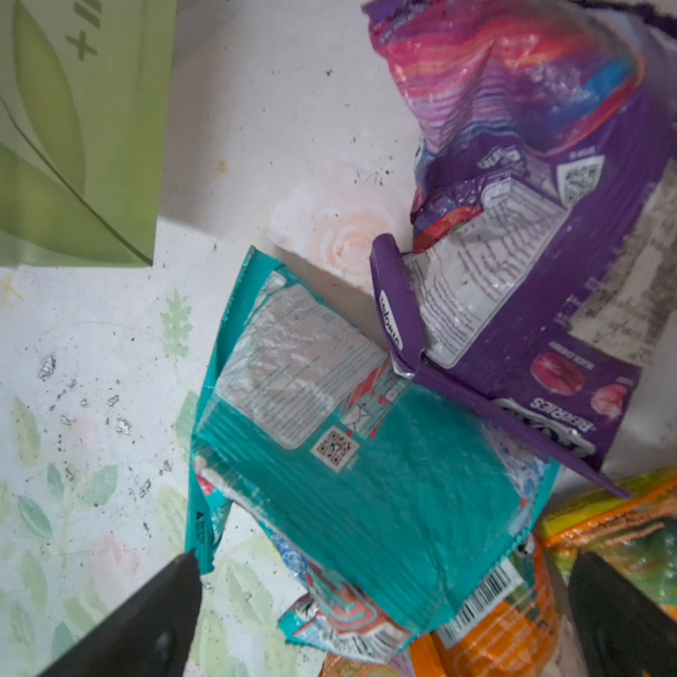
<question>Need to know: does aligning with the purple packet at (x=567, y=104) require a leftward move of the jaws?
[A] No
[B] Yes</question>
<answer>[A]</answer>
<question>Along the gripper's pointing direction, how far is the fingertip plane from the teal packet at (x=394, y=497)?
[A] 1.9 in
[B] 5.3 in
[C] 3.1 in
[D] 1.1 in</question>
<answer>[D]</answer>
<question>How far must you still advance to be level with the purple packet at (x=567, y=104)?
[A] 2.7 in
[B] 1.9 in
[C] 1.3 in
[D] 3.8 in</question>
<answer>[B]</answer>
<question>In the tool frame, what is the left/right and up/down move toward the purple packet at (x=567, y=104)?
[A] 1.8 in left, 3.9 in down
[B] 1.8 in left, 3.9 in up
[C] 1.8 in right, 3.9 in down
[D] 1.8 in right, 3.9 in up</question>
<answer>[D]</answer>
